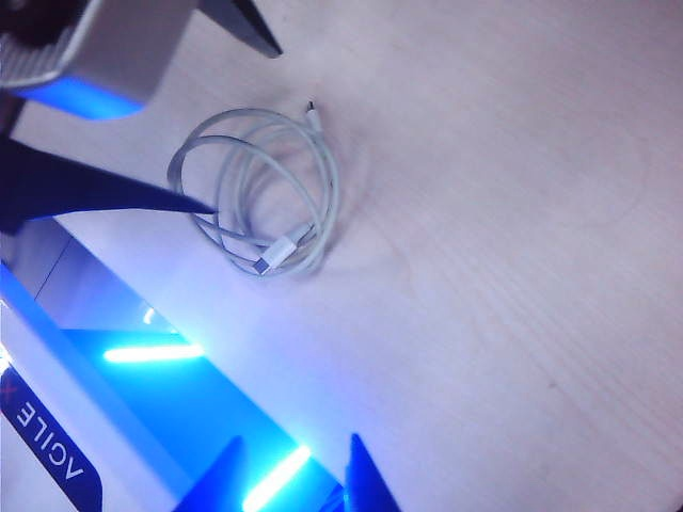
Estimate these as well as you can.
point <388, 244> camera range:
0.24 meters
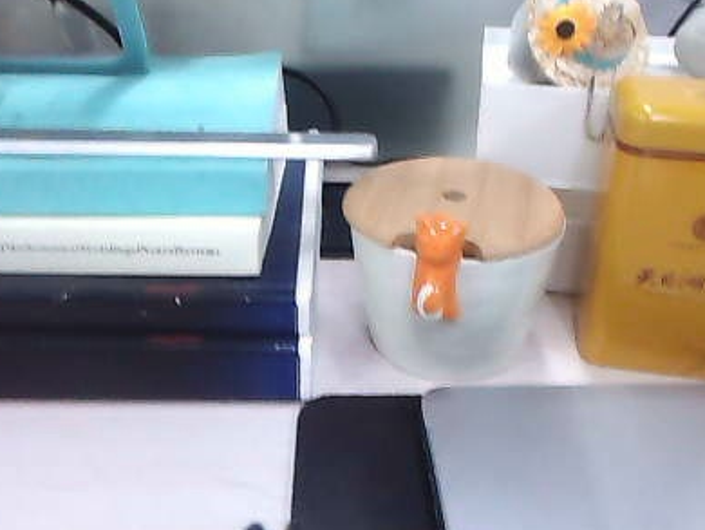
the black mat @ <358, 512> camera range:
0.32 meters
